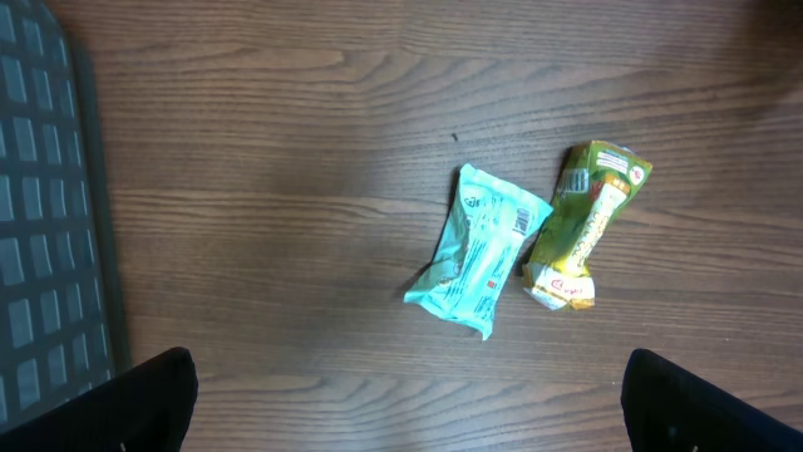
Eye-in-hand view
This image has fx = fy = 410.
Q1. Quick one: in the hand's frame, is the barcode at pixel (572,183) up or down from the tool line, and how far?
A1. Move the gripper 4.0 centimetres down.

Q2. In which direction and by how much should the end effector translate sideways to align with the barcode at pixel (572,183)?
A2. Something like 13.6 centimetres right.

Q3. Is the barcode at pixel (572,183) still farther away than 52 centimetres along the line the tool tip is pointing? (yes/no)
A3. no

